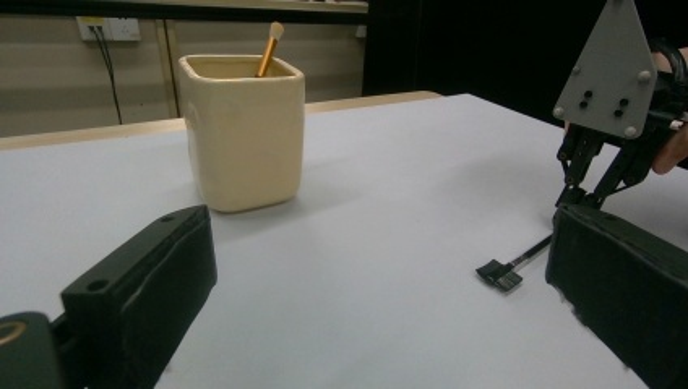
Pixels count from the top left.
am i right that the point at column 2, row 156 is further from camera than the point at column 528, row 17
No
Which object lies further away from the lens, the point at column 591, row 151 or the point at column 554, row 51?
point at column 554, row 51
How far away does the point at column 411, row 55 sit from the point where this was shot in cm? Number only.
150.4
